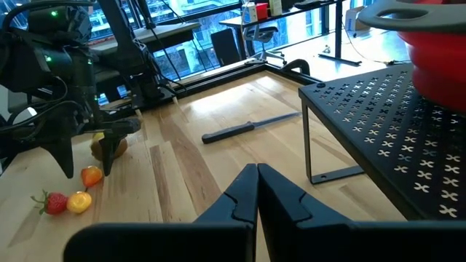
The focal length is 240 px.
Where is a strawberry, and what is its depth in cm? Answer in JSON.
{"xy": [55, 199], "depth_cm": 36.3}
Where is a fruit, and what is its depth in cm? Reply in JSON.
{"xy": [80, 199], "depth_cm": 35.5}
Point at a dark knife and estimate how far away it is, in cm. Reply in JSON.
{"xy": [231, 131], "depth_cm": 46.8}
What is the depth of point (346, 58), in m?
3.304
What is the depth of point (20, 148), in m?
0.593
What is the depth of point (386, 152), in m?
0.150
